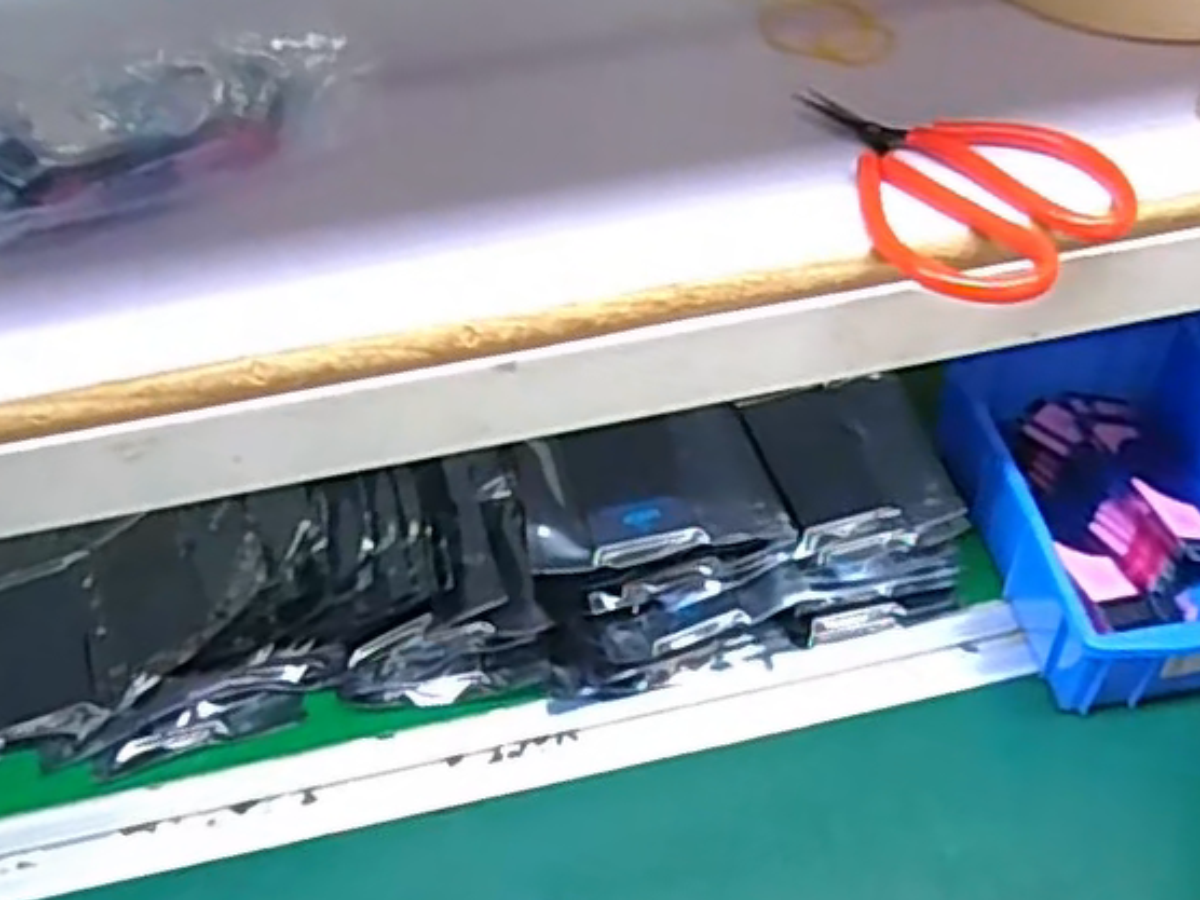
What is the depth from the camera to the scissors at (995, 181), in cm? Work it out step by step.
Opposite edges: (798, 95), (1136, 219)
Actual size across the line of sight ≈ 12.5 cm
Size in pixels = √((1136 − 798)² + (219 − 95)²) = 360 px
Focal length ≈ 1260 px
Distance from the camera = focal length × actual size ÷ size in pixels = 1260 × 12.5 ÷ 360 = 43.8 cm
